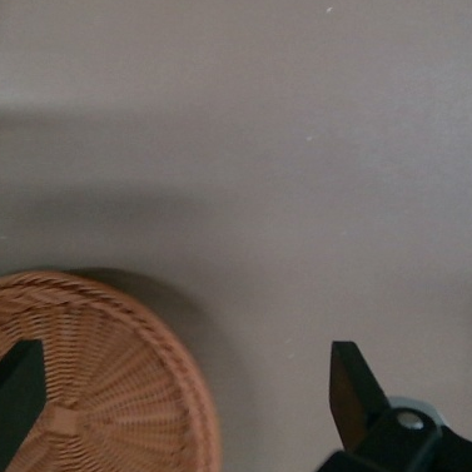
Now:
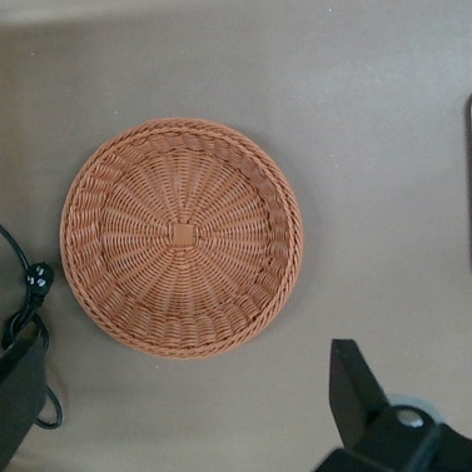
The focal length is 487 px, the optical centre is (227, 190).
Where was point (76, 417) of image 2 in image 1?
out of view
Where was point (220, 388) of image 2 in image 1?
out of view
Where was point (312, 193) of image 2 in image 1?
[253, 388]
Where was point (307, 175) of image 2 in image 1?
[249, 363]
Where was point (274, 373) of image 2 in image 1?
out of view
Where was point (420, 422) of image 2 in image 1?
on the gripper
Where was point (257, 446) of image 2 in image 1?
out of view
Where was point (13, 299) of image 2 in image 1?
out of view
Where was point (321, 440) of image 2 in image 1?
out of view
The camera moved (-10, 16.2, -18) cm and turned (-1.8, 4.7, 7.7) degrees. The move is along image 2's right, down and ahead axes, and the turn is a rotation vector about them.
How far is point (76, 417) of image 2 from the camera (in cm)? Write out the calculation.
In image 1: out of view, so can't triangulate
Depth ≈ 66.2 cm
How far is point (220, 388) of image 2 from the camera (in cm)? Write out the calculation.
In image 1: out of view, so can't triangulate
Depth ≈ 65.7 cm
